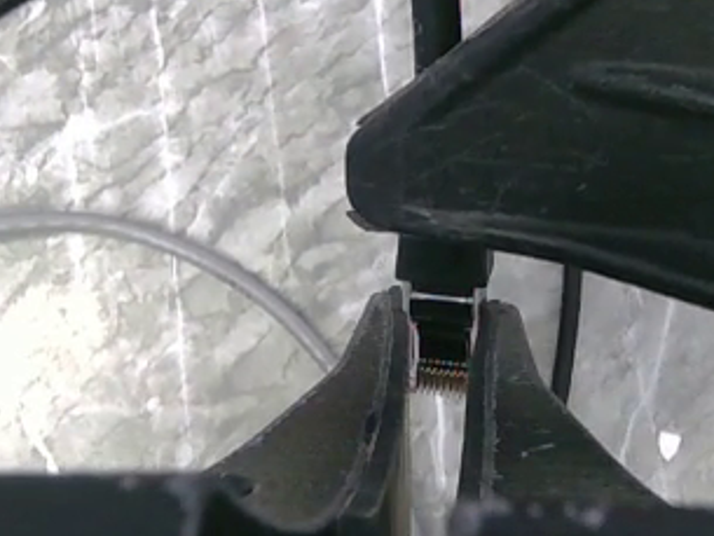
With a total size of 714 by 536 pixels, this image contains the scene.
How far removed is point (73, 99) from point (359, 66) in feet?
0.302

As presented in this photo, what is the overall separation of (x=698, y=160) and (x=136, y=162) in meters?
0.231

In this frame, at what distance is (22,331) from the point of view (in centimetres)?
29.4

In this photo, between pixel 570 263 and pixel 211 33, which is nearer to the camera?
pixel 570 263

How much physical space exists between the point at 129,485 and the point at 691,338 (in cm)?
30.9

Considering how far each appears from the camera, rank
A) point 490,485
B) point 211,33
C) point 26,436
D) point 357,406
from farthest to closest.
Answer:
point 211,33 > point 26,436 > point 357,406 > point 490,485

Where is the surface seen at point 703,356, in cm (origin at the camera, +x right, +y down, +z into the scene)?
(12.4, 3.2, 31.7)

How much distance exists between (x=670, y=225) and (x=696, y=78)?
1.8 centimetres

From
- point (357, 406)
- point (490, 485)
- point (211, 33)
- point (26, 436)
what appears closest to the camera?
point (490, 485)

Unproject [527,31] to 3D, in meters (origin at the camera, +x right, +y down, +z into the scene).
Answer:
(0.020, -0.027, 0.102)

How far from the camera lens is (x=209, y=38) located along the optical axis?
1.020 feet

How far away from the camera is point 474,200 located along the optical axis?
0.115 metres

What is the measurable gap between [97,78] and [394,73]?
9.6cm

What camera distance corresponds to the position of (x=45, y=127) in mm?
302

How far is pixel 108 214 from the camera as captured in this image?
11.85 inches

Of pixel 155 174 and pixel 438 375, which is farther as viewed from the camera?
pixel 155 174

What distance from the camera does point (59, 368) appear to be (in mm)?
294

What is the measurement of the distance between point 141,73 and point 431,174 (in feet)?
0.698

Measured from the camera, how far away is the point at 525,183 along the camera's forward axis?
11.1 centimetres

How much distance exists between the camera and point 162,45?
0.309m

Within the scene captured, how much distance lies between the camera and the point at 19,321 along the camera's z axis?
0.294m

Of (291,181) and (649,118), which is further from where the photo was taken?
(291,181)

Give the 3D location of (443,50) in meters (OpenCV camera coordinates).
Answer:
(0.011, -0.028, 0.117)
